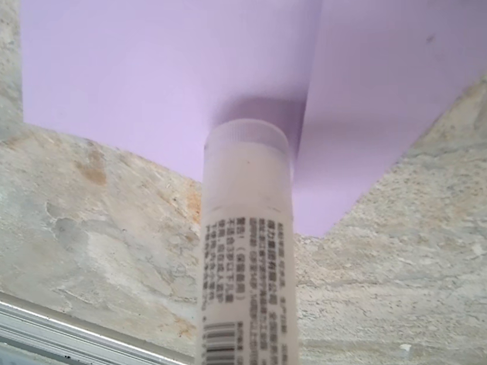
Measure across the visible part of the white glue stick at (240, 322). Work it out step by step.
Actual size ≈ 2.2 cm
Edge pixels: (199, 322), (296, 322)
Apparent size = 296 - 199 = 97 px
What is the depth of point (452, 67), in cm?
9.6
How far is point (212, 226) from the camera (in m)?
0.100
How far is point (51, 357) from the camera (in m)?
0.293
